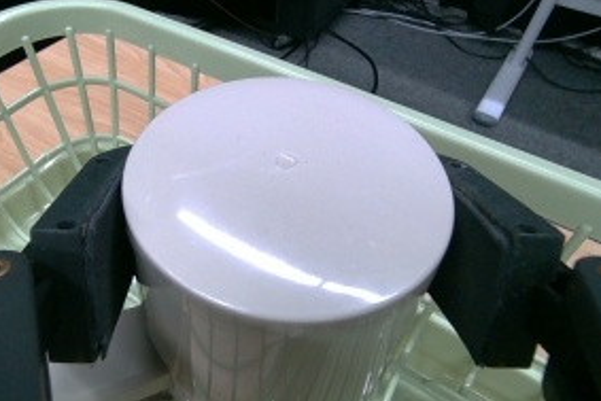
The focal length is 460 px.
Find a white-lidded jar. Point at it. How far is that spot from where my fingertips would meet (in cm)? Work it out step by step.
Where the fingertips would meet: pixel (269, 175), depth ≈ 11.2 cm
White-lidded jar: pixel (287, 194), depth ≈ 7.7 cm
Ahead = object depth - fingertip depth = 7.7 - 11.2 = -3.5 cm
Right of the fingertips ≈ 0.0 cm
Down from the fingertips ≈ 0.1 cm
Straight-line distance = √(ahead² + right² + down²) = √((-3.5)² + 0.0² + 0.1²) = 3.5 cm
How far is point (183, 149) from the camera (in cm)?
8.6
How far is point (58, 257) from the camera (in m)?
0.070
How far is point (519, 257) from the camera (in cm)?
6.9
